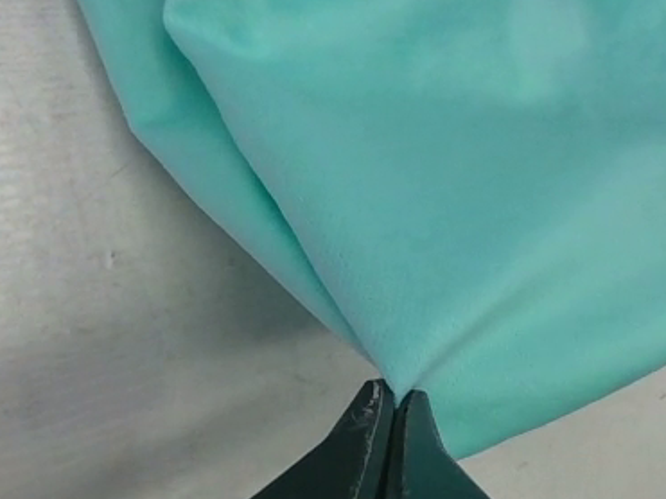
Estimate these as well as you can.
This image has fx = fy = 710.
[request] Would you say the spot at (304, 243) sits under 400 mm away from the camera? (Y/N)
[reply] Y
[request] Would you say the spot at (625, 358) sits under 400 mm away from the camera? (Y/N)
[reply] Y
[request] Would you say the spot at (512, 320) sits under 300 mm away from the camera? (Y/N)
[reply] Y
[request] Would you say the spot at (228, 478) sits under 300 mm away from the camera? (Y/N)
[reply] Y
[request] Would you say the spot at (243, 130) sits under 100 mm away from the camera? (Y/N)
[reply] N
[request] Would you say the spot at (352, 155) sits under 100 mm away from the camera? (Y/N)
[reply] N
